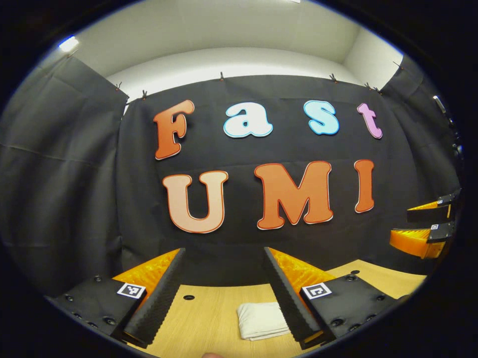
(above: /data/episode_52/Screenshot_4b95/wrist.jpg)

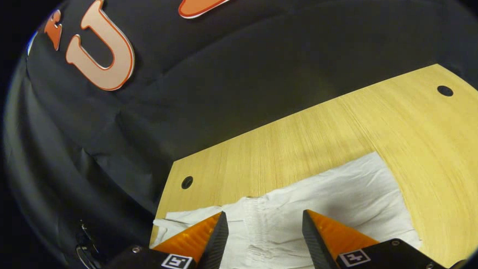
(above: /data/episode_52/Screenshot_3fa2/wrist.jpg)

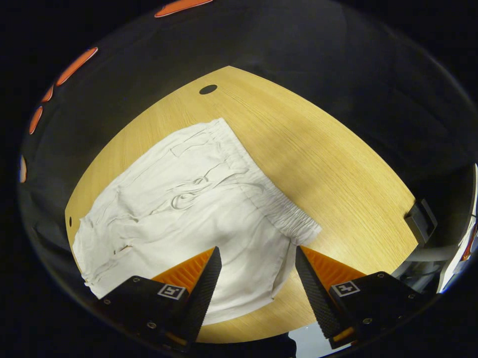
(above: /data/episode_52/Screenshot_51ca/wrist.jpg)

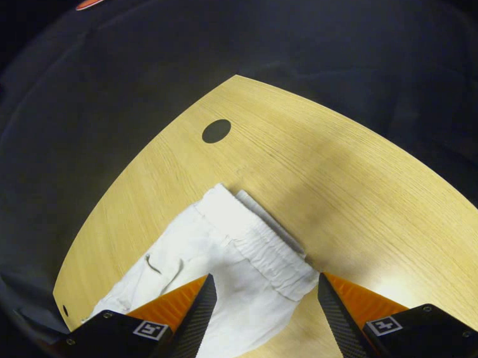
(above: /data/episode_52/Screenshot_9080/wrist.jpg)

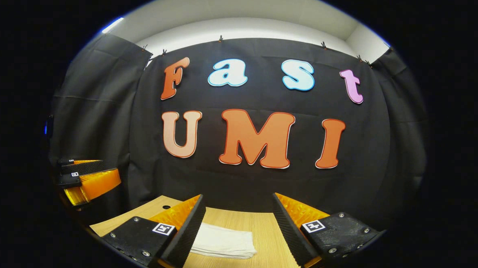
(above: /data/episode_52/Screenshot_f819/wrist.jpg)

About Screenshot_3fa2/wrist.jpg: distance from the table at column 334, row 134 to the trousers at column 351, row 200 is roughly 20 centimeters
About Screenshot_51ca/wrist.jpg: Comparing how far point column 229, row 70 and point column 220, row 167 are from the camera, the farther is point column 229, row 70.
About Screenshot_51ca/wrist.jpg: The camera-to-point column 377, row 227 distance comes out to 15 centimeters.
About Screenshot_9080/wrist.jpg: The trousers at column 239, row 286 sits 17 centimeters from the camera.
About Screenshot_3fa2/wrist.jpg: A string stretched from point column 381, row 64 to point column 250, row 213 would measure 52 centimeters.
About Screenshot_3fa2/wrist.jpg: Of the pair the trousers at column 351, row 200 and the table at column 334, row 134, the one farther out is the table.
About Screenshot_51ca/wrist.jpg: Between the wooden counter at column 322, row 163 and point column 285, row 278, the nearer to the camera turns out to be point column 285, row 278.
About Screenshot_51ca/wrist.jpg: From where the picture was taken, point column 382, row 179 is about 17 centimeters away.
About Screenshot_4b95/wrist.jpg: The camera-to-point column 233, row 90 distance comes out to 80 centimeters.
